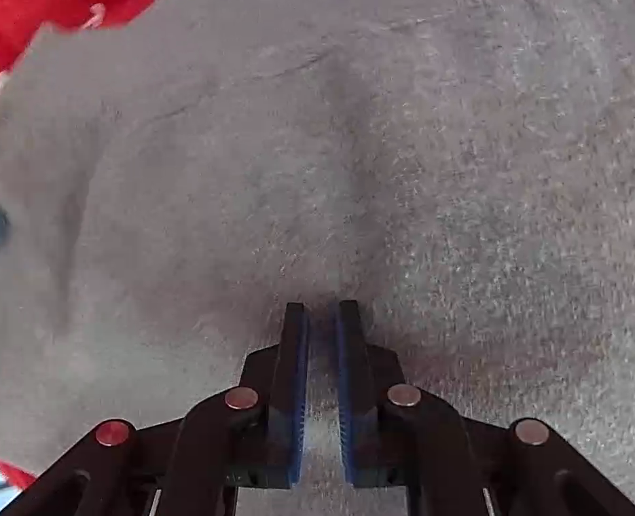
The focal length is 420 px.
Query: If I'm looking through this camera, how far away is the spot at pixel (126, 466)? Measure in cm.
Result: 6.0 cm
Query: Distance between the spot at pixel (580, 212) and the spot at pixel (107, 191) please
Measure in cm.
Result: 20.3 cm
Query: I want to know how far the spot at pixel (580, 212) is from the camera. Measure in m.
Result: 0.101 m
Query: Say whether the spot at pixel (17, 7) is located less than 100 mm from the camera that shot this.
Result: no
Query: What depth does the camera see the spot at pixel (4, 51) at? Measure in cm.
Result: 31.7 cm
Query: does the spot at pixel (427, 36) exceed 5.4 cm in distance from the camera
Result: yes
